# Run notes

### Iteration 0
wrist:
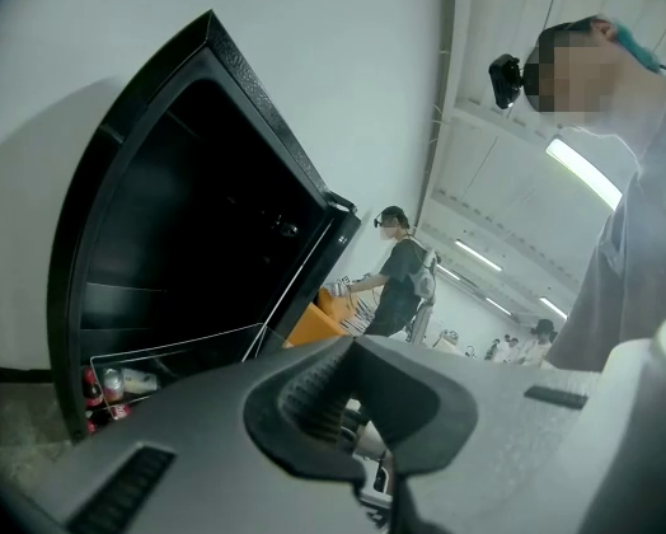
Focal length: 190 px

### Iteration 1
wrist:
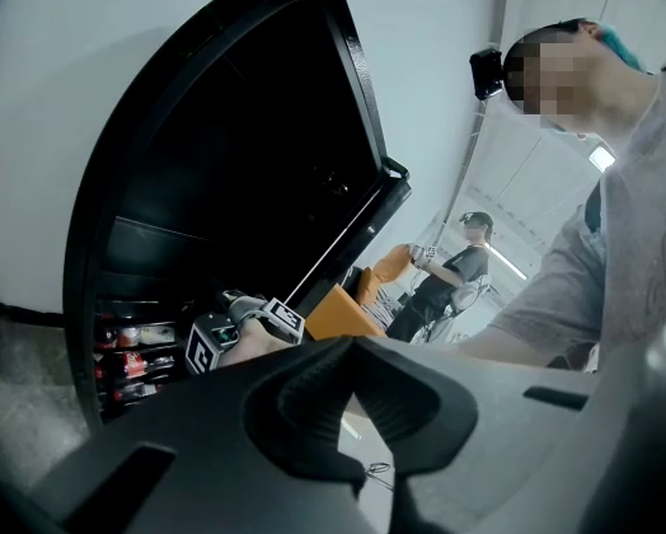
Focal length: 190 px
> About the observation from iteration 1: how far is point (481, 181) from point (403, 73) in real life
2.63m

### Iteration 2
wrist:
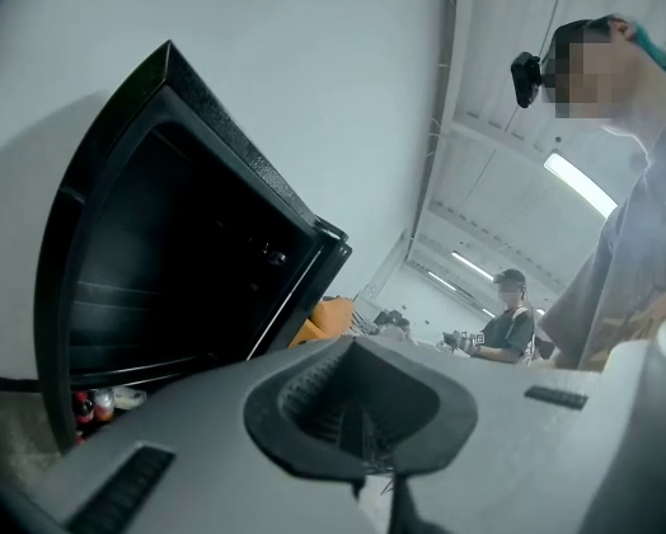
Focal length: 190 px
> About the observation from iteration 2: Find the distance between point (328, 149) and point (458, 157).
1.99m
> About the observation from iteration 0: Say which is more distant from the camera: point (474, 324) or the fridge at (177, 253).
Point (474, 324)
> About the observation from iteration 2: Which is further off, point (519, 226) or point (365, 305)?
Point (365, 305)
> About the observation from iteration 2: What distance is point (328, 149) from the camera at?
0.72m
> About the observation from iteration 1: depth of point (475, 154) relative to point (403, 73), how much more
1.19m
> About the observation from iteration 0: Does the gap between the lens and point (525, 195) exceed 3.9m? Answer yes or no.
No
